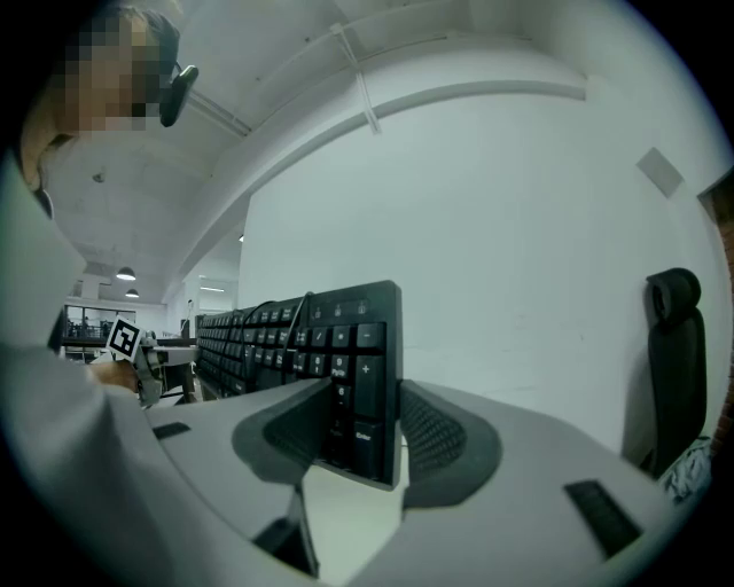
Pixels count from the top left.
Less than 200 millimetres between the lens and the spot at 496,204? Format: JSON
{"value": false}
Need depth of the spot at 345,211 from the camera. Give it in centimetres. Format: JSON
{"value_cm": 66.0}
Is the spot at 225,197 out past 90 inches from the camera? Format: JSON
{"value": false}
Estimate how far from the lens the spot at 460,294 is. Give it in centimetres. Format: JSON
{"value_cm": 45.6}
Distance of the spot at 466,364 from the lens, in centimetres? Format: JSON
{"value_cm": 42.5}
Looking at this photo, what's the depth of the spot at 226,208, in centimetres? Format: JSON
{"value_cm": 118.1}
